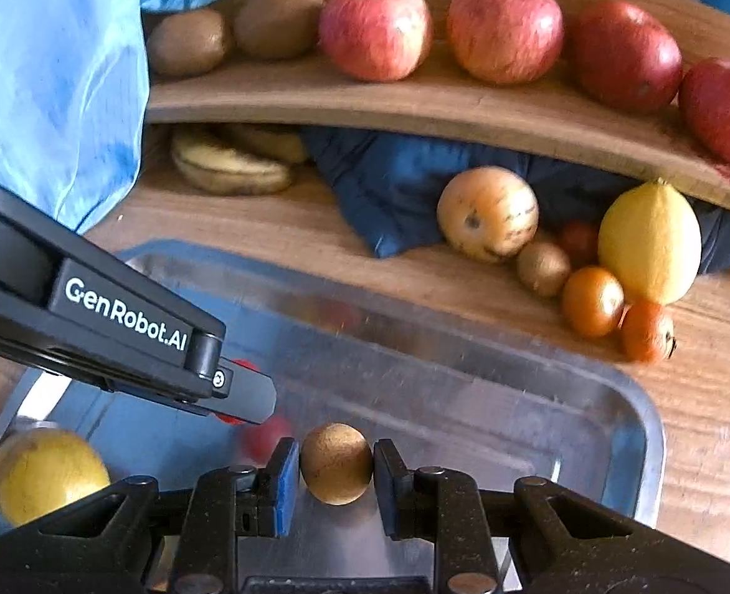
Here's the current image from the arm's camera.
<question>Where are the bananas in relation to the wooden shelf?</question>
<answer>The bananas are under the wooden shelf.</answer>
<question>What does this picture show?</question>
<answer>A black gripper holds a small round brown item over a metal tray, with another robot arm beside it and various fruits on a wooden surface and shelf.</answer>
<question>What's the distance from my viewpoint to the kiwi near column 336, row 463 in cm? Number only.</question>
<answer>13.2</answer>
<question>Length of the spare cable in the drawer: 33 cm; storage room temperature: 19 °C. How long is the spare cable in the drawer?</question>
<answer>33 cm</answer>
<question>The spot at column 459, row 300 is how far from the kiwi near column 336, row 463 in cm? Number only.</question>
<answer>12.5</answer>
